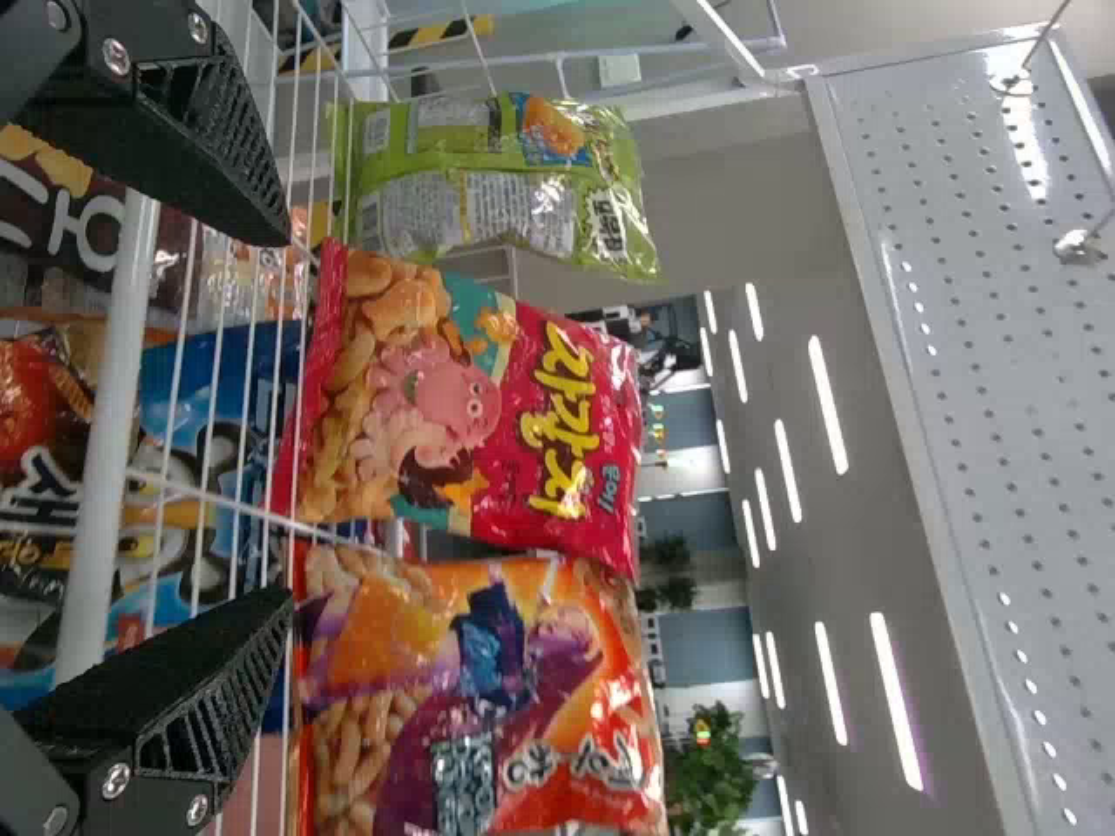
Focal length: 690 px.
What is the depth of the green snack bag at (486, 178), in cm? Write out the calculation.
Real span ≈ 21.5 cm
Opposite edges: (335, 165), (639, 192)
Apparent span = √((639 − 335)² + (192 − 165)²) = 305 px
Distance from the camera = focal length × real span ÷ apparent span = 690 × 21.5 ÷ 305 = 48.6 cm
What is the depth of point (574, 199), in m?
0.458
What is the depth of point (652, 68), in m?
1.961
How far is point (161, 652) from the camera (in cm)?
11.8
